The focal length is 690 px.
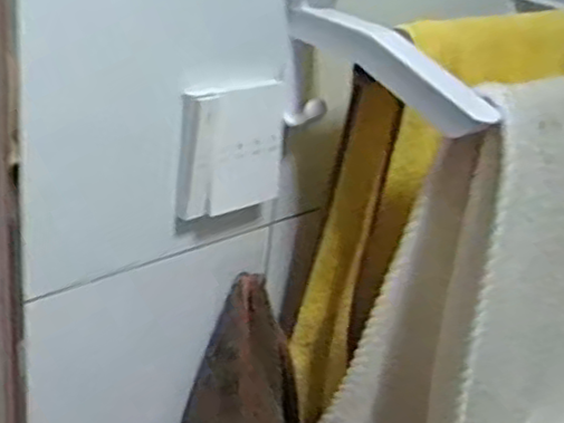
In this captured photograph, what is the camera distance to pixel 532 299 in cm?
57.2

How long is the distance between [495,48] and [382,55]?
0.13 meters

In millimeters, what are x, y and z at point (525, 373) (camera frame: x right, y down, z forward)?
(186, 130, 622)

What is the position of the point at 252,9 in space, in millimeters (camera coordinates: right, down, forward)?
(-22, -139, 484)

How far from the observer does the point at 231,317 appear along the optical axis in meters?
0.53

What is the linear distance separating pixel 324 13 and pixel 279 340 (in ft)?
0.81

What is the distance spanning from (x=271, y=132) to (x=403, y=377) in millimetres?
209

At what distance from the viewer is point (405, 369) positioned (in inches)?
21.57

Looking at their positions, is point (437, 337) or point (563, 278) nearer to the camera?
point (437, 337)

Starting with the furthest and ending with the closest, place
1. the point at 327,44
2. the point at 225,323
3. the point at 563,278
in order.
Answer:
the point at 563,278 > the point at 225,323 > the point at 327,44

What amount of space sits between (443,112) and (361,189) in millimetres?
107

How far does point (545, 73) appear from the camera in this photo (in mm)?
624

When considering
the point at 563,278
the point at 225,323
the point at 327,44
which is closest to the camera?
the point at 327,44

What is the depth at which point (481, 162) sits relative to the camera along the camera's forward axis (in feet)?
1.49

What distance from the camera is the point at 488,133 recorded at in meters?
0.44

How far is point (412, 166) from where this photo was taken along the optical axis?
51.7 cm

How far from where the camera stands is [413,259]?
50.0 cm

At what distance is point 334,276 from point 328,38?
18.5cm

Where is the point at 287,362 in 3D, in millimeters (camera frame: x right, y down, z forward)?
(1, 119, 566)

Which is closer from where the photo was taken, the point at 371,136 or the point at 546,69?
the point at 371,136

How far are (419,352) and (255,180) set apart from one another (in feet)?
0.57

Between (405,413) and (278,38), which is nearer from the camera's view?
(278,38)

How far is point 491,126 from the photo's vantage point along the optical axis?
432mm
